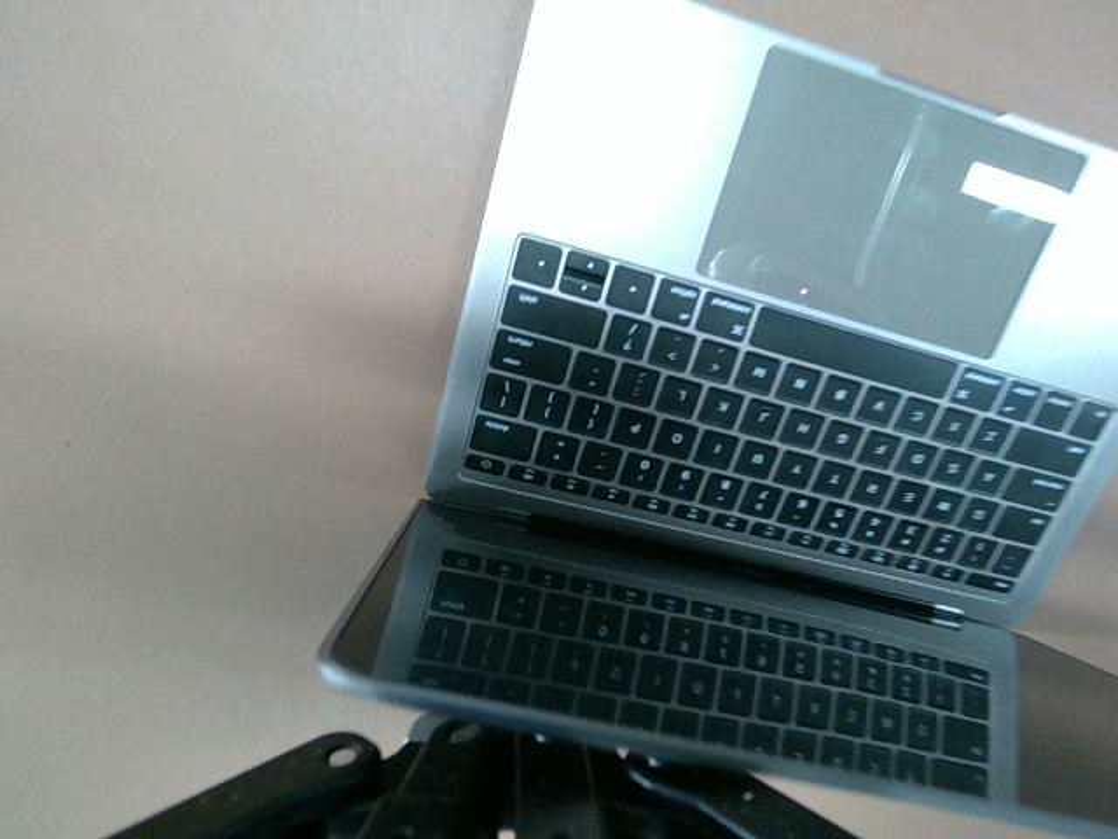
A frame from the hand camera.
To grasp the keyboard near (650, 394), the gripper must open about 10.1 centimeters.
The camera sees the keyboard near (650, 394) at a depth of 28.2 centimeters.
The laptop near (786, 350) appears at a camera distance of 27.9 centimeters.
